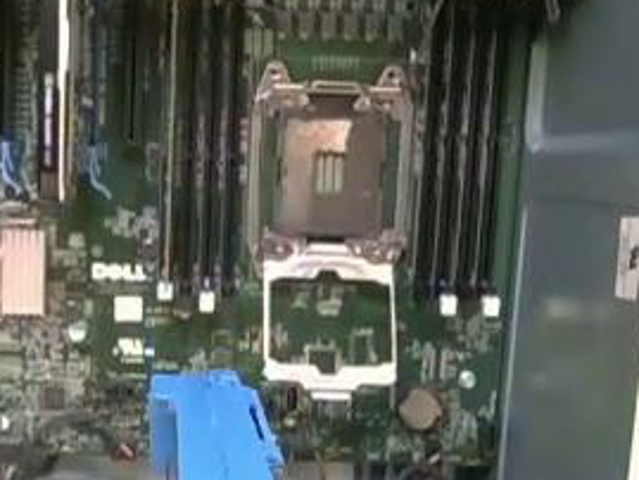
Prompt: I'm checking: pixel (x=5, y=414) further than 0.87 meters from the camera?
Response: no

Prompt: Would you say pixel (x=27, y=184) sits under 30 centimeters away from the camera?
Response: no

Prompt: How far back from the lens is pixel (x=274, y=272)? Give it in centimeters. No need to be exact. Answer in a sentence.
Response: In camera coordinates, pixel (x=274, y=272) has a depth of 46 centimeters.

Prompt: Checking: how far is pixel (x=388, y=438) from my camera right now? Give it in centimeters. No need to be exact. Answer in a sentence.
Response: In camera coordinates, pixel (x=388, y=438) has a depth of 49 centimeters.

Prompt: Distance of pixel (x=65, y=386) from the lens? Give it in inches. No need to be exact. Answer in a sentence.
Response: The range from the camera to pixel (x=65, y=386) is 18 inches.

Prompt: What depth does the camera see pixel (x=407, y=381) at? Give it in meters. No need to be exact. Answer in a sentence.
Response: The z-distance from the camera to pixel (x=407, y=381) is 0.49 meters.

